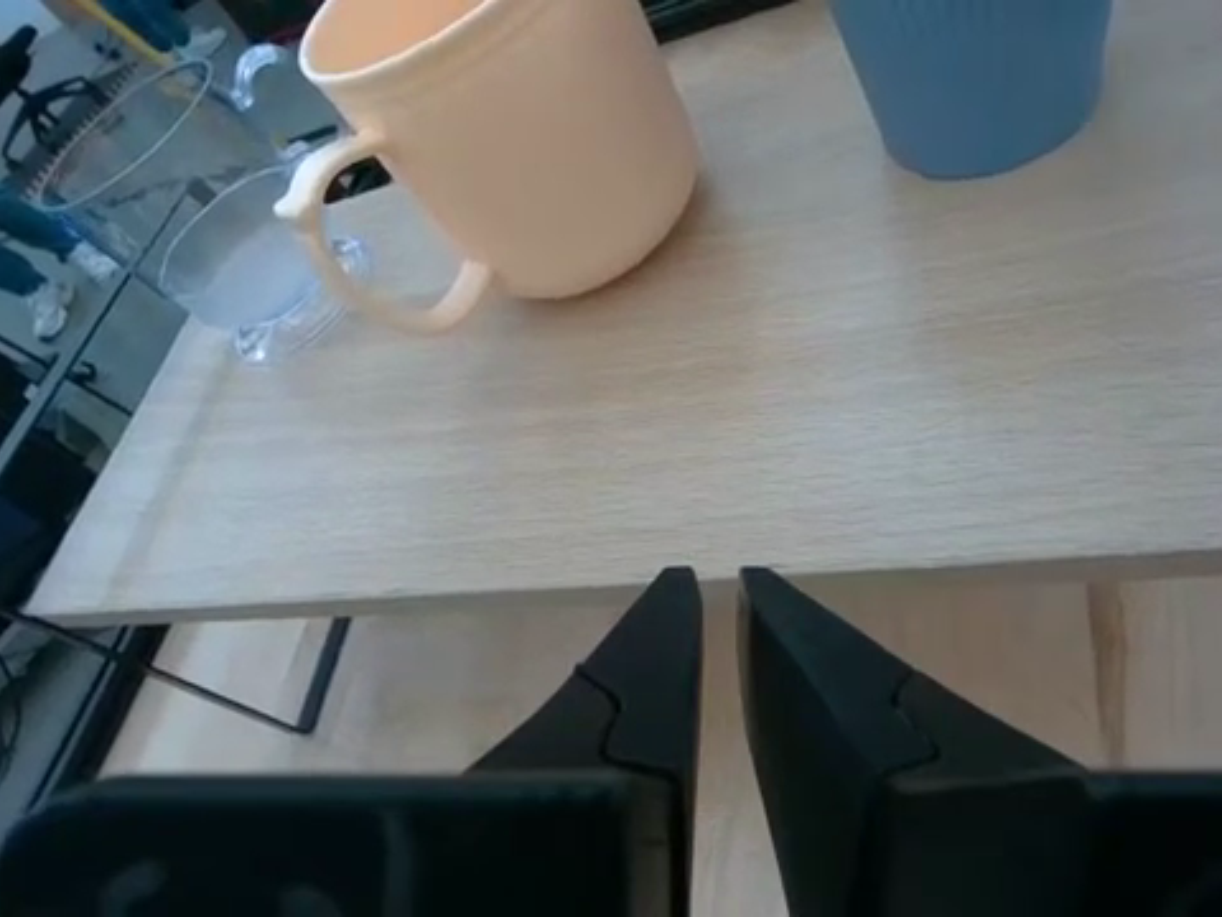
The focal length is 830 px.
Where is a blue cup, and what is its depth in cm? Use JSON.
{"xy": [978, 67], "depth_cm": 18.6}
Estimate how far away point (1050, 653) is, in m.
0.283
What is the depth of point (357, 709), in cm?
39.7
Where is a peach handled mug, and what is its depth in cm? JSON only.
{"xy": [510, 100], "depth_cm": 19.4}
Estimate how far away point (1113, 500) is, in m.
0.156
